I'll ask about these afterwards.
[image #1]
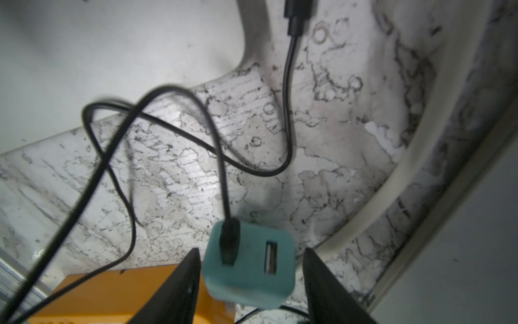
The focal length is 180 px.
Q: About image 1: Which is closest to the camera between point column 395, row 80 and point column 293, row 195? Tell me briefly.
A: It's point column 395, row 80.
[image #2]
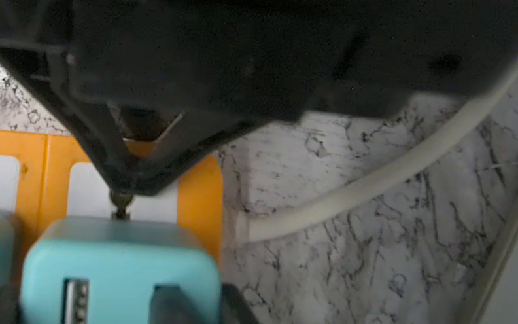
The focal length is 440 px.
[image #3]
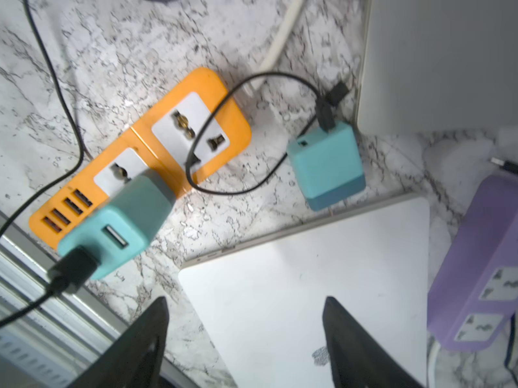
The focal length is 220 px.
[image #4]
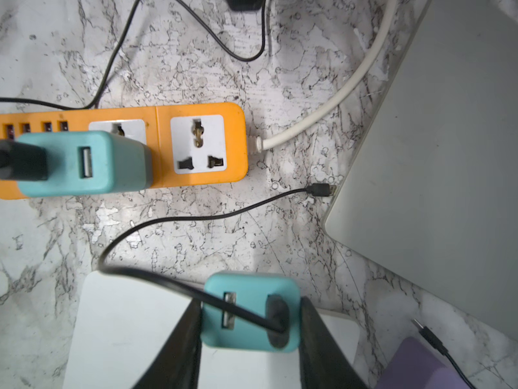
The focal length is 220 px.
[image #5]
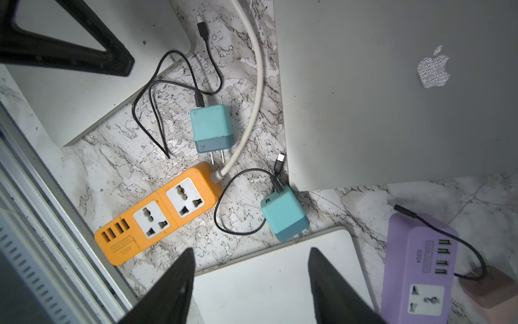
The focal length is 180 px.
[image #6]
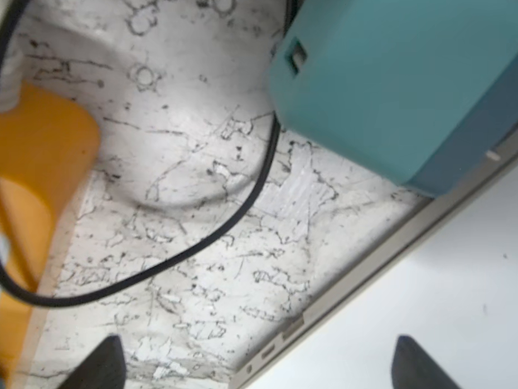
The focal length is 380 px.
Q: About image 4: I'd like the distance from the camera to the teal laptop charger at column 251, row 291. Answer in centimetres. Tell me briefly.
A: Around 9.0 cm.
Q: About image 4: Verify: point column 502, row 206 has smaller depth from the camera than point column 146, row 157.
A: No.
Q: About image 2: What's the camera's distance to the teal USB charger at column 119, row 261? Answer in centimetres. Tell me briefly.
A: I'd estimate 8.8 cm.
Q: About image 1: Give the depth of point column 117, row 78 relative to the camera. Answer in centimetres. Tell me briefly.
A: The camera is 6.9 cm from point column 117, row 78.
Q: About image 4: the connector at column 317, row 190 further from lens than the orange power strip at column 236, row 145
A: Yes.
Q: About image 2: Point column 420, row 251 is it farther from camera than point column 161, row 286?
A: Yes.
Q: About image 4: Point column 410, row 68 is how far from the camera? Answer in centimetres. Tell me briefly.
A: About 17.7 cm.
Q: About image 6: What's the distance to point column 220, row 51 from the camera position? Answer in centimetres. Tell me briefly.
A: Its depth is about 9.1 cm.
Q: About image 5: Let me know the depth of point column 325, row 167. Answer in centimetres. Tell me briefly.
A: The depth is 21.0 cm.
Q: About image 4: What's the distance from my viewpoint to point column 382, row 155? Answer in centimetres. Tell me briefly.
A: That's 17.8 cm.
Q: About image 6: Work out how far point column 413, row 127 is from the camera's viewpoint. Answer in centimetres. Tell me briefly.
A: Depth: 7.5 cm.
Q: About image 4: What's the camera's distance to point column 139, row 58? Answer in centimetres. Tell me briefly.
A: 15.9 cm from the camera.
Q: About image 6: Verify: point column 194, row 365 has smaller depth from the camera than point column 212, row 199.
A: No.
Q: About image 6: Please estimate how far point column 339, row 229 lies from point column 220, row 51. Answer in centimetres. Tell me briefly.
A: About 7.0 cm.
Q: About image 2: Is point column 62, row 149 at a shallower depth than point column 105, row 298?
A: No.
